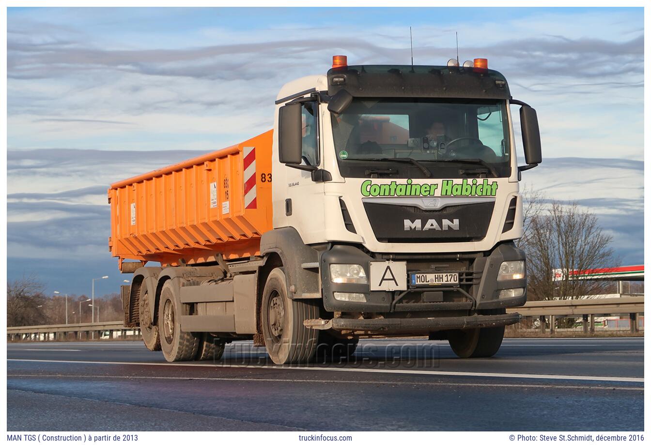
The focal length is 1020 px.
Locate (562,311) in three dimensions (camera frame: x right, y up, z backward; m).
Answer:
(5.21, -1.95, -22.36)

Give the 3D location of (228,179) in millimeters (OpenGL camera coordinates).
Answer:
(-1323, 594, -13945)

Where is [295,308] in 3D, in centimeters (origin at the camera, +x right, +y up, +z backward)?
(-34, -96, -1136)

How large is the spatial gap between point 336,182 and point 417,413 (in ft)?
15.5

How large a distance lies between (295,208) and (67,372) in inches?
134

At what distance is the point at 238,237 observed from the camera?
13.7m

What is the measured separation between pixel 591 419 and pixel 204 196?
379 inches

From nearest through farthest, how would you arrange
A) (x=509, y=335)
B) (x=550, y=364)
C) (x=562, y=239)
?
(x=550, y=364), (x=509, y=335), (x=562, y=239)

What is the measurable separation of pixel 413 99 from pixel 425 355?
12.1 ft

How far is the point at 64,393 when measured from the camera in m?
9.00

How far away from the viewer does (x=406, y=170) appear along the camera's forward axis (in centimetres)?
1097

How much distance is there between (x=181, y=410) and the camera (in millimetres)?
7102

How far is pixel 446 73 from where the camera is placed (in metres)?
11.7

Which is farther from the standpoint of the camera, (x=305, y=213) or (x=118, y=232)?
(x=118, y=232)

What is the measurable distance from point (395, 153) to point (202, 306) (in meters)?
4.49

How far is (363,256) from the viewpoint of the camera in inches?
428

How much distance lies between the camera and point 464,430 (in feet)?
19.0

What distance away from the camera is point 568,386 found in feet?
25.9

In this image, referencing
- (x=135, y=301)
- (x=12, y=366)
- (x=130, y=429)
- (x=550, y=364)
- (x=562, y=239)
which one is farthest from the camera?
(x=562, y=239)

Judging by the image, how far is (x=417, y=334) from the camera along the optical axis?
1162 centimetres

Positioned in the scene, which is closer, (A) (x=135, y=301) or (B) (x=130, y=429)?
(B) (x=130, y=429)

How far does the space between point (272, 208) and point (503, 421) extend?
22.9ft

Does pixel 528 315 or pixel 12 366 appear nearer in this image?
pixel 12 366
